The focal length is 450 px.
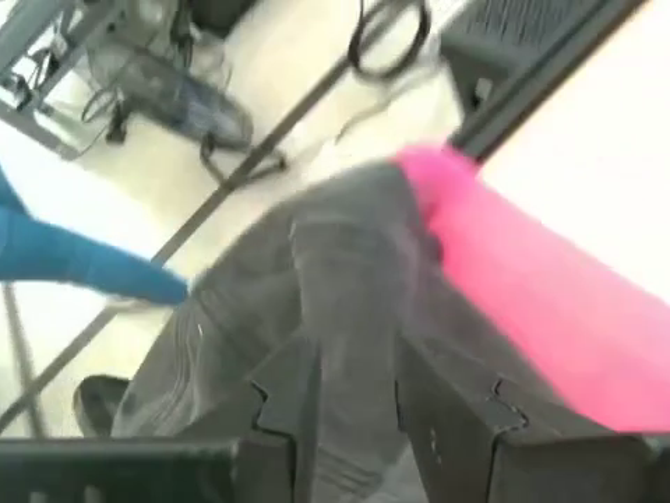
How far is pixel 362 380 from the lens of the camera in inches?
5.93

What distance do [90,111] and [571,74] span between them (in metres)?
2.442

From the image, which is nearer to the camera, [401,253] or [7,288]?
[401,253]

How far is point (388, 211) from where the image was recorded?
7.46 inches

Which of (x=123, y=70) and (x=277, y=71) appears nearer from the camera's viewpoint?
(x=123, y=70)

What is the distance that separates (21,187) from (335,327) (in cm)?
276.4

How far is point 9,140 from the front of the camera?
2617 mm

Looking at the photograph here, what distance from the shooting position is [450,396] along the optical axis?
7.2 cm

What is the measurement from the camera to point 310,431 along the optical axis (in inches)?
3.09

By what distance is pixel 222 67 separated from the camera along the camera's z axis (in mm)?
1907

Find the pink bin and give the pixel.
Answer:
[559, 322]

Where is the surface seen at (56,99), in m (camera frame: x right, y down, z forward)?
(-1.438, -0.783, 2.248)

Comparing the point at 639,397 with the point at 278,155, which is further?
the point at 278,155

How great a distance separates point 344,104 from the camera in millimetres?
1521

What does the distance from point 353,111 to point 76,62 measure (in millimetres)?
1488

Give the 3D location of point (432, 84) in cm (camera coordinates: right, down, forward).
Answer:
(29.2, -50.5, 138.8)

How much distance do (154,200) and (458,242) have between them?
1767mm

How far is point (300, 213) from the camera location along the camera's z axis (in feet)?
0.627
